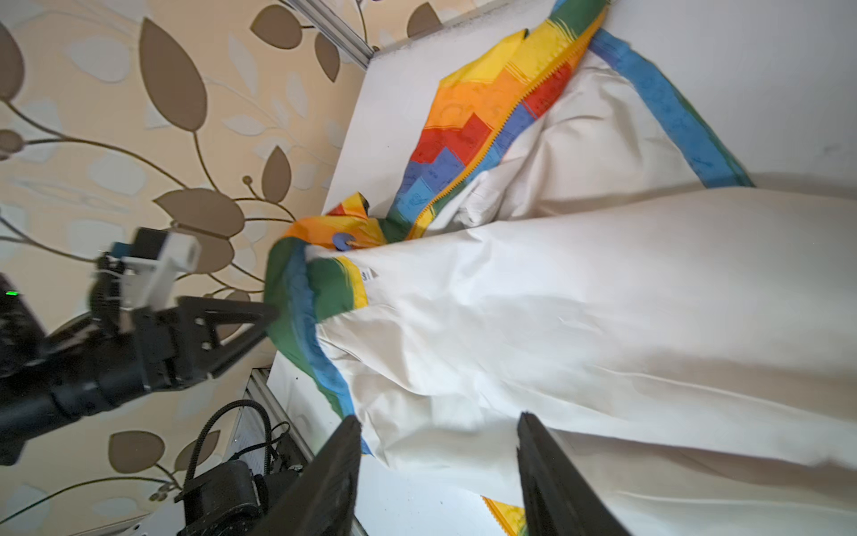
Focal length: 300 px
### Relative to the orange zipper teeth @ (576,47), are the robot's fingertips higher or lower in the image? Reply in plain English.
The robot's fingertips are lower in the image.

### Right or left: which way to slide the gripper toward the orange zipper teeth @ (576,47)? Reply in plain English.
I'd say right.

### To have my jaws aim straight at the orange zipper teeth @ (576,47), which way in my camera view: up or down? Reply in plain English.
Up, in the camera frame.

